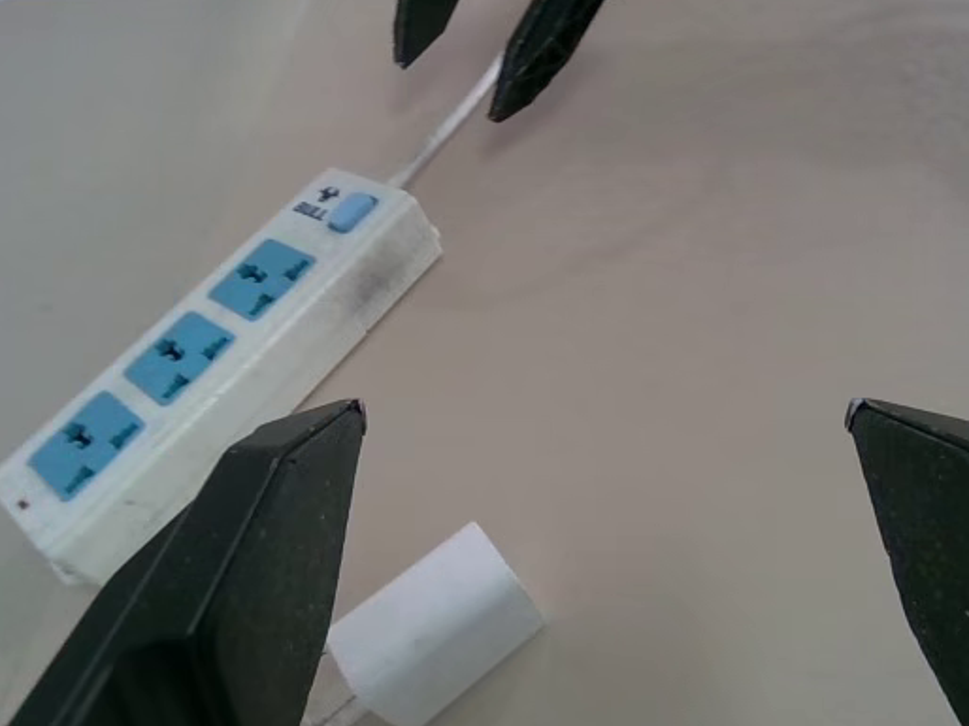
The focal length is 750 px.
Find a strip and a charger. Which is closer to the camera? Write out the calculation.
Strip: at (215, 370), depth ≈ 25.7 cm
Charger: at (434, 628), depth ≈ 17.8 cm
Comparison: 17.8 < 25.7
Closer to the camera: charger
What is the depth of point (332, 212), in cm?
28.7
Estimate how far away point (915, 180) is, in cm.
25.9
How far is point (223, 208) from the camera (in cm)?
37.8
